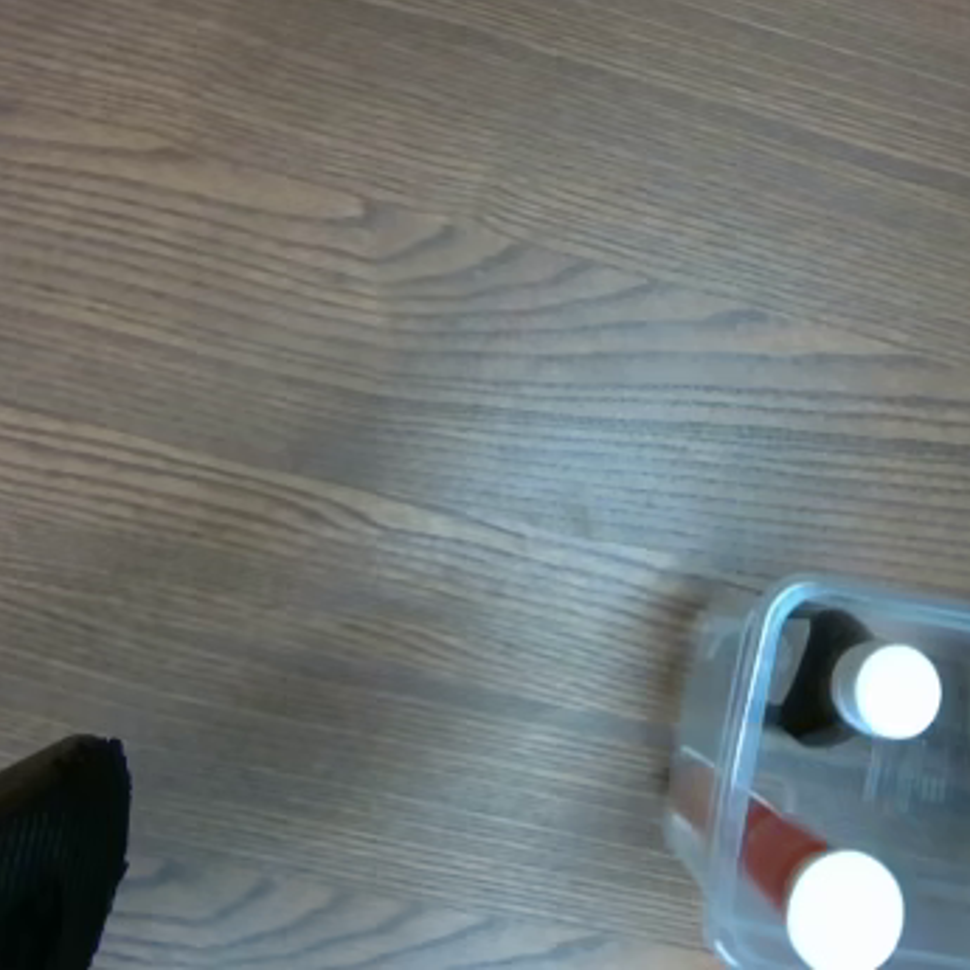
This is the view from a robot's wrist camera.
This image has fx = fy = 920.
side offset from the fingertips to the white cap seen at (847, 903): Right: 8 centimeters
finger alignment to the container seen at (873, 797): Right: 14 centimeters / down: 24 centimeters
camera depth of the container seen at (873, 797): 41 centimeters
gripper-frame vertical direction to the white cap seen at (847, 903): Down
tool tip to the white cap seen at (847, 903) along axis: 10 centimeters
